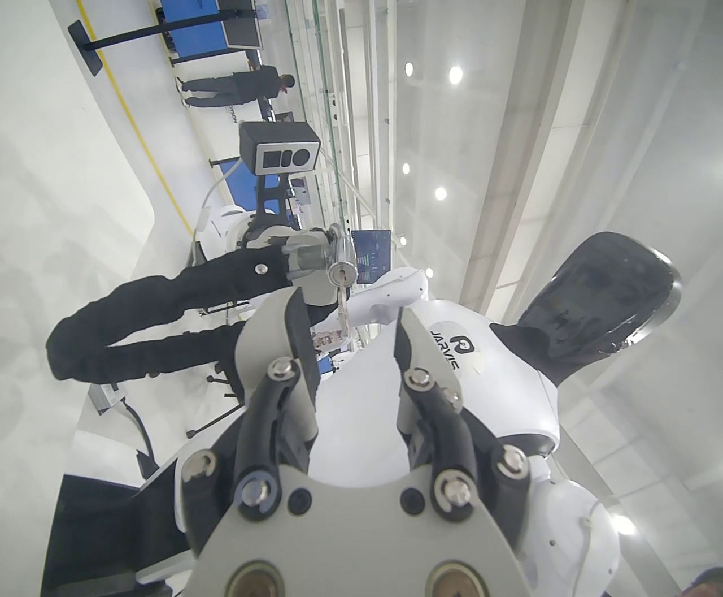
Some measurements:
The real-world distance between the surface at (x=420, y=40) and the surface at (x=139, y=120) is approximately 4.4 m.
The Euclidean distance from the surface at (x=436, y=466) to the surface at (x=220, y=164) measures 4.9 m.
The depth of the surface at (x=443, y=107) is 4.4 m.
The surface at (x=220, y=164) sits 3.9 m from the camera.
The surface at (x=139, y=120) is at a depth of 2.1 m.
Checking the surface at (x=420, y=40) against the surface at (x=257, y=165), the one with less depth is the surface at (x=257, y=165).
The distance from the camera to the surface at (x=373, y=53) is 4.2 m.
